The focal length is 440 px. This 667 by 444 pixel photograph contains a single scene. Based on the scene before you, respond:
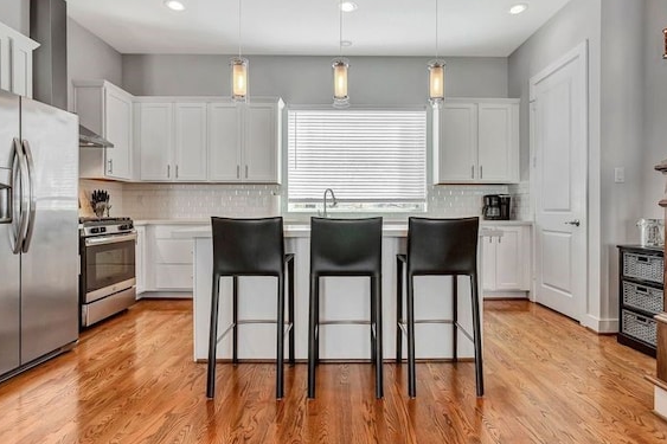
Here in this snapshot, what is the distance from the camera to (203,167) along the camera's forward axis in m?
5.20

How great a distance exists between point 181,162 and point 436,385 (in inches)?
155

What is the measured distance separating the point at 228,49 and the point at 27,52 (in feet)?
7.13

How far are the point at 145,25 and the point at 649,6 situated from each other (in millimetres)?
4613

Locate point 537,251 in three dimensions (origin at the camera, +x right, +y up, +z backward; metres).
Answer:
(2.17, -0.31, -4.63)

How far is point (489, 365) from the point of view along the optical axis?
283cm

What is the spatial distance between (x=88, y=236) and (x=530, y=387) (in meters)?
3.58

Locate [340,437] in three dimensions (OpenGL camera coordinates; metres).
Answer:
(0.03, -0.94, -1.93)

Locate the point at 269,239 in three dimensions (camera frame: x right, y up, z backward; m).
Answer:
(-0.34, -0.10, -2.41)

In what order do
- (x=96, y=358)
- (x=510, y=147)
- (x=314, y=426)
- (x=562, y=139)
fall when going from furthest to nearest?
(x=510, y=147) → (x=562, y=139) → (x=96, y=358) → (x=314, y=426)

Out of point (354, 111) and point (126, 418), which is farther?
point (354, 111)

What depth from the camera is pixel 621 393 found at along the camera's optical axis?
7.65 feet

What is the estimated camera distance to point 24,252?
2772 millimetres

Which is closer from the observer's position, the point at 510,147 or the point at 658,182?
the point at 658,182

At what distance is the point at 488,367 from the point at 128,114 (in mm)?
4562

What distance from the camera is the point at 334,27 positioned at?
4.61 m

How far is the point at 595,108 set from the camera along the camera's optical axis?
3561 mm

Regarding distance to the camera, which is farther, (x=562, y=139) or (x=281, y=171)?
(x=281, y=171)

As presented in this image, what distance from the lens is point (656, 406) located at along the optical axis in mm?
2069

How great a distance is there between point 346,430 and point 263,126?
152 inches

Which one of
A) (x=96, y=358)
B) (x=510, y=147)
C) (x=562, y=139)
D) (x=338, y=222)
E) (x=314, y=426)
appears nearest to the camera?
(x=314, y=426)

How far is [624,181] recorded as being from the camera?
11.4 ft

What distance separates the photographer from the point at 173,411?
2225mm
